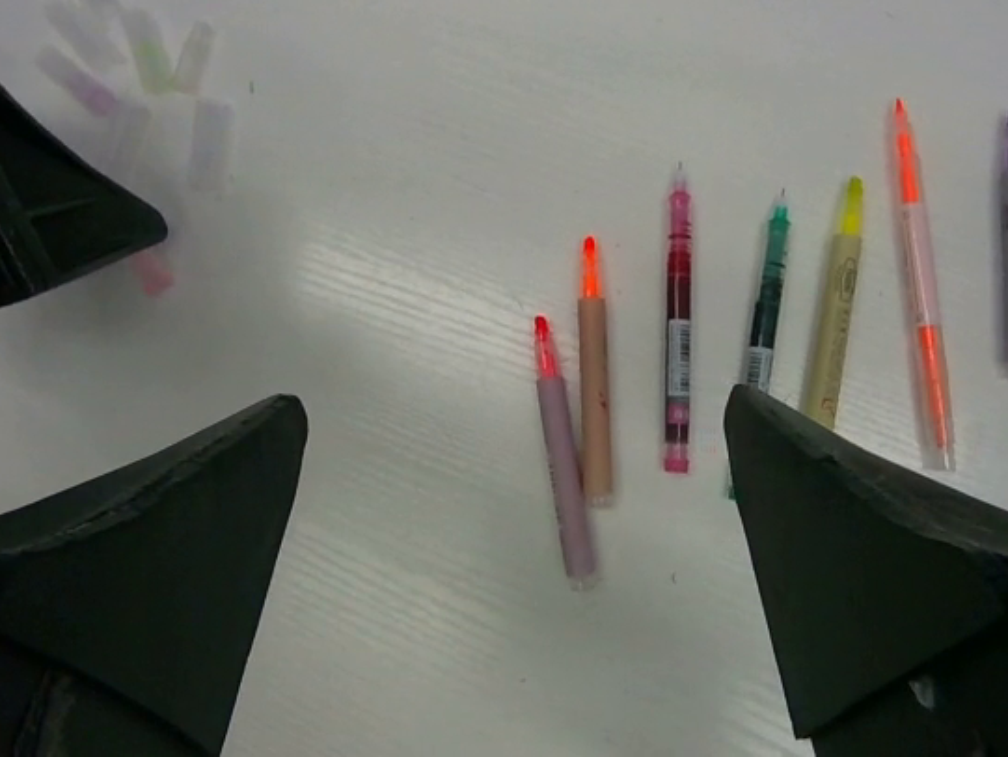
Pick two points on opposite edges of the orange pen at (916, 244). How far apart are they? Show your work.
Real span ≈ 14.4 cm
Endpoints: (900, 99), (941, 468)
Span in the image = √((941 - 900)² + (468 - 99)²) = 371 px
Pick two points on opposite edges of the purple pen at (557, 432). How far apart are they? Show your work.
Real span ≈ 10.6 cm
Endpoints: (538, 316), (584, 588)
Span in the image = √((584 - 538)² + (588 - 316)²) = 276 px
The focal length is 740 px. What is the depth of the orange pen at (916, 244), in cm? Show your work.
Depth = focal length · real span / span in the image = 740 · 14.4 / 371 = 28.7 cm
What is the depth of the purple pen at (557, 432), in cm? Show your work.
Depth = focal length · real span / span in the image = 740 · 10.6 / 276 = 28.4 cm
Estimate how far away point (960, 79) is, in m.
0.29
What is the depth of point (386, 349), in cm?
30.2
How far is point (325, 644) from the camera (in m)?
0.28
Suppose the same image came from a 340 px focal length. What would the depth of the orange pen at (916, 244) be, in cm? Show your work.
Depth = focal length · real span / span in the image = 340 · 14.4 / 371 = 13.2 cm
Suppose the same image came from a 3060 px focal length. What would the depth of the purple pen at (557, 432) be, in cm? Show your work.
Depth = focal length · real span / span in the image = 3060 · 10.6 / 276 = 117.5 cm
